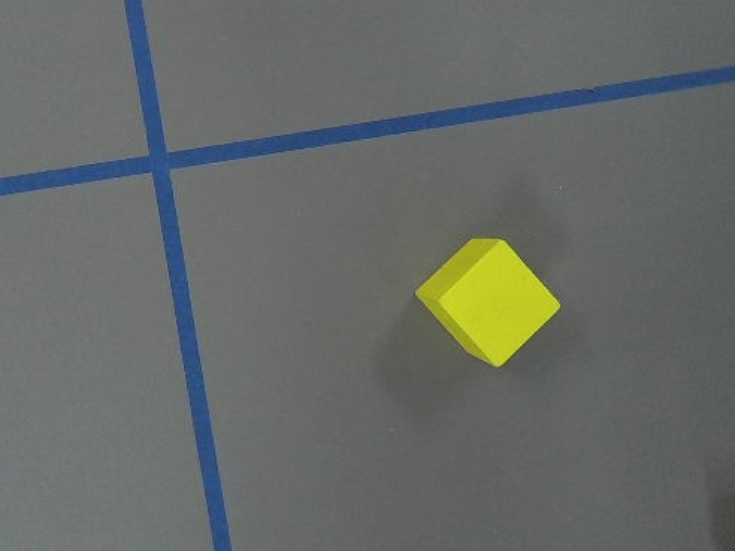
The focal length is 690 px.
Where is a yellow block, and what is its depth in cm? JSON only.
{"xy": [484, 296], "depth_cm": 37.1}
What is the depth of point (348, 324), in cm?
41.5
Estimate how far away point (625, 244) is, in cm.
43.2
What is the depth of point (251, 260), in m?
0.41
